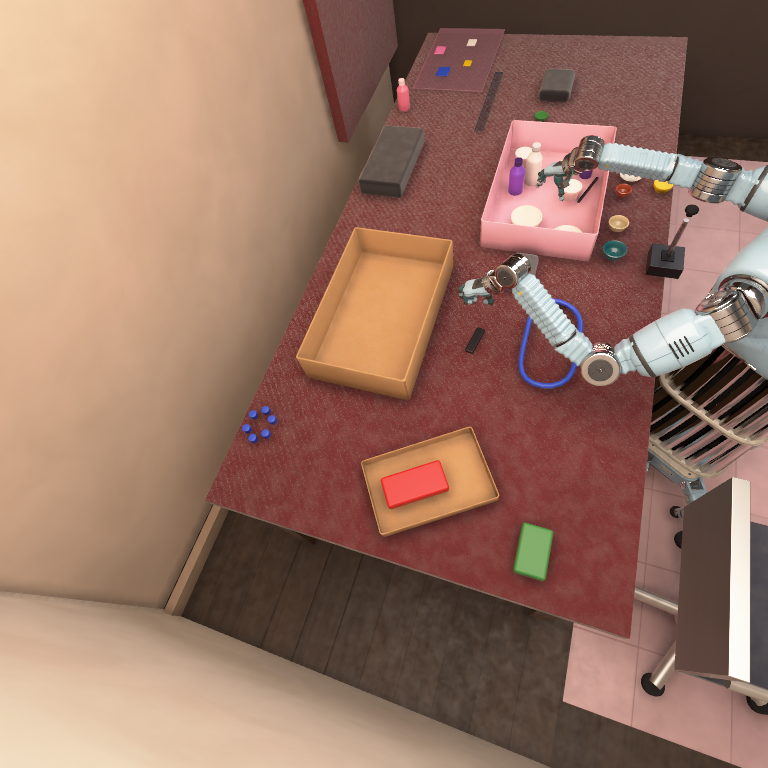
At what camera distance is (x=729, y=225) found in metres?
2.555

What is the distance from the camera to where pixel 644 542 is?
191.3 centimetres

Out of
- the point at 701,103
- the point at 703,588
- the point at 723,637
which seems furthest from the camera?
the point at 701,103

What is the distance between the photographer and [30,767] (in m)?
0.548

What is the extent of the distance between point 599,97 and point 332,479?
1943mm

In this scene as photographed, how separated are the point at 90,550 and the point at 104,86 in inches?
55.41

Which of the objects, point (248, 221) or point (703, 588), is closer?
point (703, 588)

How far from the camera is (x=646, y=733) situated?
1644 mm

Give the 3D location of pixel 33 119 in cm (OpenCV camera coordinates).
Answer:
(-83.8, -63.3, 116.5)

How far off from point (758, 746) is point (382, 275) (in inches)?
78.90

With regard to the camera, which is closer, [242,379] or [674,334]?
[674,334]

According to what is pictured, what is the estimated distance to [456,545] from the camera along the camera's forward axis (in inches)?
51.53

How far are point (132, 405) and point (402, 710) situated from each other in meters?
1.414

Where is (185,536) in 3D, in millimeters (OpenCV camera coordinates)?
(-859, 660, 2106)

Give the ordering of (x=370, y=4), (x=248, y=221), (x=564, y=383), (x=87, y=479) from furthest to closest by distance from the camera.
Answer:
(x=370, y=4)
(x=248, y=221)
(x=87, y=479)
(x=564, y=383)

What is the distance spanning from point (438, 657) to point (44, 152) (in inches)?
79.41

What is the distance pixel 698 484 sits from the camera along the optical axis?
1756mm

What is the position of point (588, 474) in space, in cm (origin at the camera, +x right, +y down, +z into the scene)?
(56.5, 25.0, 134.5)

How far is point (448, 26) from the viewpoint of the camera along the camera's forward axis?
9.210 ft

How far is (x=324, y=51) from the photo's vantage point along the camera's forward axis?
2.226 meters

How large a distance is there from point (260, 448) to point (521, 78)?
6.555ft

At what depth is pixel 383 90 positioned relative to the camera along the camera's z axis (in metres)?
3.116

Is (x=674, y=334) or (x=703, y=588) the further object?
(x=703, y=588)
